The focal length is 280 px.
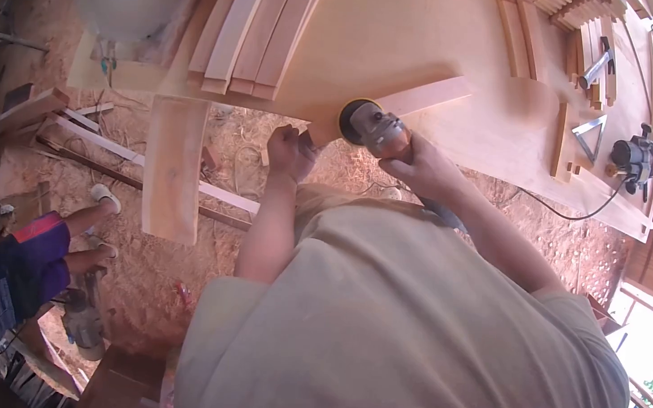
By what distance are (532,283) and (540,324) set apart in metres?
0.195

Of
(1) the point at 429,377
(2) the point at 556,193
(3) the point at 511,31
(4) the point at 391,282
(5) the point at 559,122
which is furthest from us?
(2) the point at 556,193

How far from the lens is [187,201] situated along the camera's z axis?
0.548 m

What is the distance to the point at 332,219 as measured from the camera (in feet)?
1.377

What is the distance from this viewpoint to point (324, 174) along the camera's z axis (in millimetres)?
1358

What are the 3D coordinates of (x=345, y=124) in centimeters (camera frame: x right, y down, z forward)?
(3.4, -14.8, 49.7)

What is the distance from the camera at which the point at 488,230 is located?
358 mm

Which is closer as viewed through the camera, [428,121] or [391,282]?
[391,282]

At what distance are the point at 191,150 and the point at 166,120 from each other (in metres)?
0.101

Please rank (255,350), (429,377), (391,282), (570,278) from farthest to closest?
(570,278) > (391,282) > (255,350) > (429,377)

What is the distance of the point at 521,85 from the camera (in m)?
0.501

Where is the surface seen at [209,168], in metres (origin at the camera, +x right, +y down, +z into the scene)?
(-0.575, -0.173, 1.255)

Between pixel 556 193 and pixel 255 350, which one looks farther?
pixel 556 193

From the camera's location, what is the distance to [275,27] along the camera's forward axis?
0.448 meters

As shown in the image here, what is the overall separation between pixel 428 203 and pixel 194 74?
1.685 feet

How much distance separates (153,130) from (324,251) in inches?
19.25

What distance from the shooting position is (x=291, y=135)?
1.820ft

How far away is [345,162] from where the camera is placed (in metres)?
1.320

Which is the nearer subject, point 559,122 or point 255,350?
point 255,350

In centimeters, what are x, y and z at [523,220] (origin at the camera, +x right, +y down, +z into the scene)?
(121.8, 10.6, 139.2)

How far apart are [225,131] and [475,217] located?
3.943 feet

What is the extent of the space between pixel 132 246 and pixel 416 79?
1602mm

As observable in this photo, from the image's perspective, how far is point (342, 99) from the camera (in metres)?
0.510
